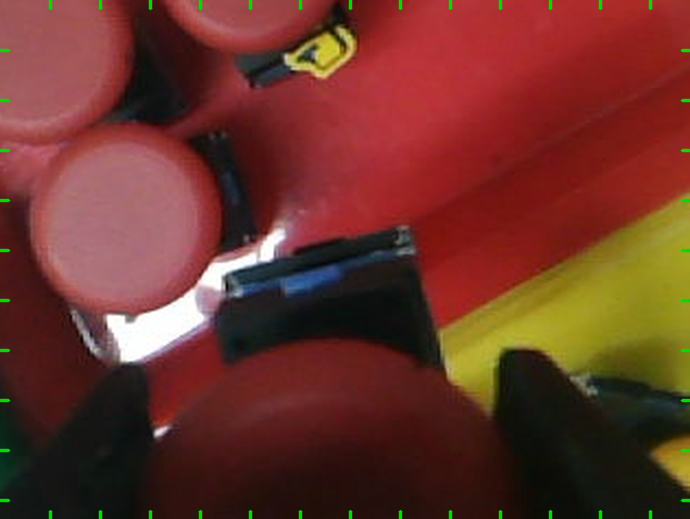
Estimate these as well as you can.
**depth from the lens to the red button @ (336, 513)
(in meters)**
0.095

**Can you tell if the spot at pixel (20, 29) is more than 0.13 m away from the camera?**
yes

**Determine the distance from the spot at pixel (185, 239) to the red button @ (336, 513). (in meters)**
0.125

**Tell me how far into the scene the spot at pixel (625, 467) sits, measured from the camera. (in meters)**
0.090

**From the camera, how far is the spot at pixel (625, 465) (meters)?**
0.091

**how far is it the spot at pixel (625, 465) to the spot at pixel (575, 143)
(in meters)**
0.201

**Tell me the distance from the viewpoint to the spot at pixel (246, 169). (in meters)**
0.289

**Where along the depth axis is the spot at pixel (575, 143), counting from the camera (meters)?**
0.282

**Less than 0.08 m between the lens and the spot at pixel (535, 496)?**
no

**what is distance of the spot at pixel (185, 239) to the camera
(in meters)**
0.214

